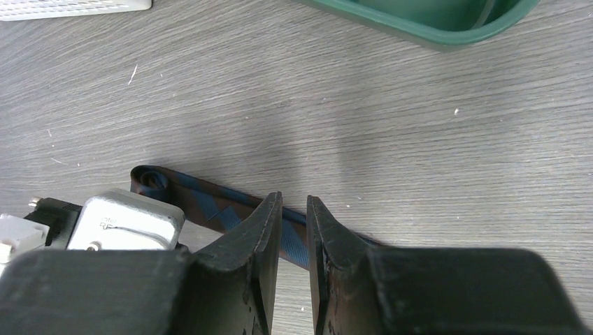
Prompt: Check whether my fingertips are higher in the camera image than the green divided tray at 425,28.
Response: no

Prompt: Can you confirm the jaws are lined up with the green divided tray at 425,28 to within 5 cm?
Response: no

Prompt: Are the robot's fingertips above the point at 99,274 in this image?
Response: yes

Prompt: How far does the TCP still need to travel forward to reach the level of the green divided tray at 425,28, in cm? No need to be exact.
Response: around 4 cm

